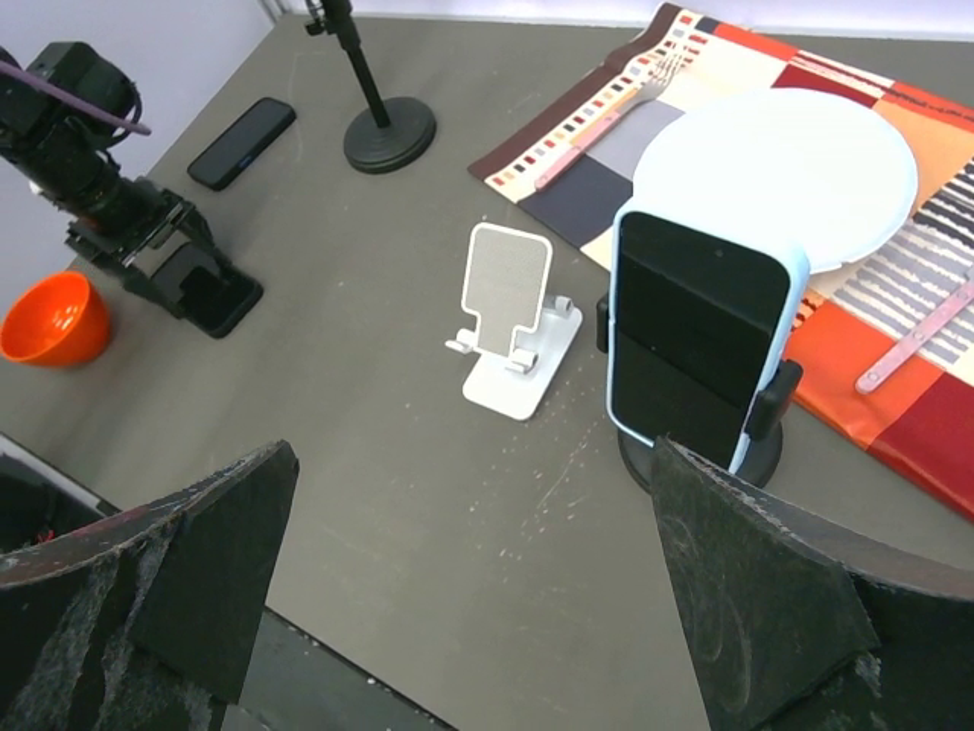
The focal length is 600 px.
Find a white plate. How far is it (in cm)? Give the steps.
Location: (807, 160)
Edges: (676, 121), (906, 217)
Apparent size = √((906 − 676)² + (217 − 121)²) = 249 px
True size ≈ 20.4 cm
Depth = focal length × true size / apparent size = 600 × 20.4 / 249 = 49.2 cm
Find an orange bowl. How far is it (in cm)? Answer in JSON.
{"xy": [55, 328], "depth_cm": 65.6}
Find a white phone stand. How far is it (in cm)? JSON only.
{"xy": [525, 331], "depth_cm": 42.9}
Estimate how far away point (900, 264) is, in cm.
45.3
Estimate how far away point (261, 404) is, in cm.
55.8
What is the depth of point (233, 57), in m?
0.911
